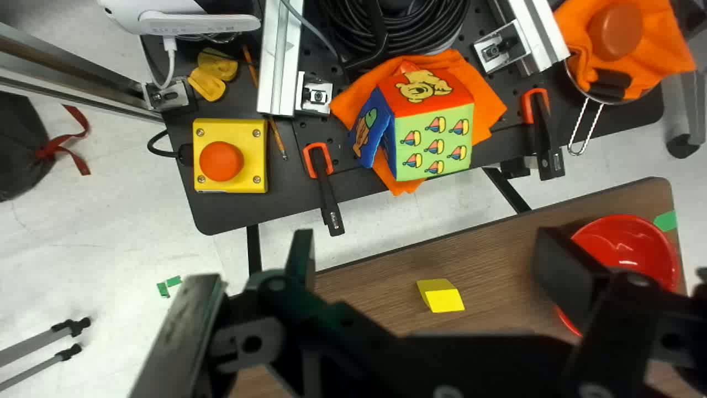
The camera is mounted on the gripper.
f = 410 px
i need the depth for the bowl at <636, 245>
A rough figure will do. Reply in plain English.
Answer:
It's roughly 518 millimeters from the lens.
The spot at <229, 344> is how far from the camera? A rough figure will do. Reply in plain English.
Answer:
Estimated at 105 millimeters.
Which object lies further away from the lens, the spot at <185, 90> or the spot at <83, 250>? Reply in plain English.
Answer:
The spot at <83, 250> sits farther back.
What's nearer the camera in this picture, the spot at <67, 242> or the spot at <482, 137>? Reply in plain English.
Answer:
Looks like the spot at <482, 137>.
